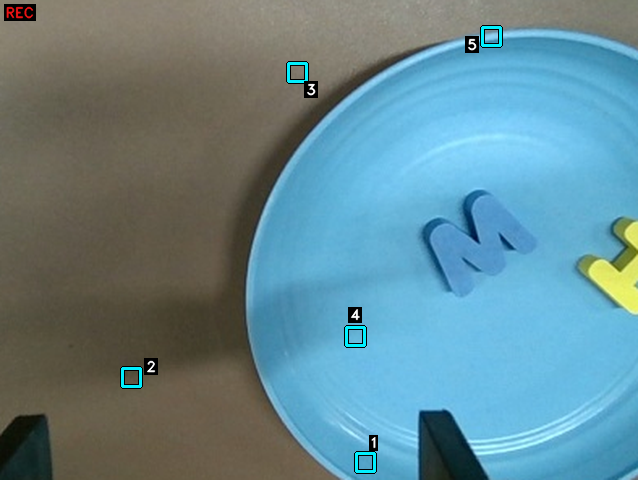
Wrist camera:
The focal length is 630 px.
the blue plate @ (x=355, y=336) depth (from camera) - 26 centimetres
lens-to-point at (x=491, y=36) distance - 21 centimetres
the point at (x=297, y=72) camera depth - 24 centimetres
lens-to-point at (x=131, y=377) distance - 27 centimetres
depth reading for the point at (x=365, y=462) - 27 centimetres
